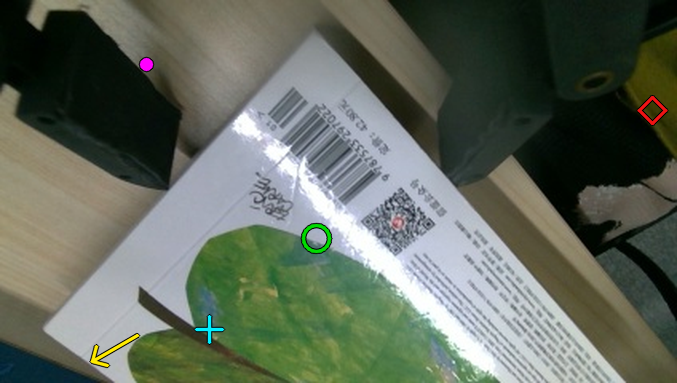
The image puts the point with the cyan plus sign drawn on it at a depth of 10.7cm.
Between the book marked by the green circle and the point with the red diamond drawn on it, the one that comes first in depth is the book marked by the green circle.
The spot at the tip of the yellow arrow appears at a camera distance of 11.2cm.
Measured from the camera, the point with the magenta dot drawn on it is 9.3cm away.
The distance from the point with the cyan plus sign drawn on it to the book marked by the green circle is 4.5cm.
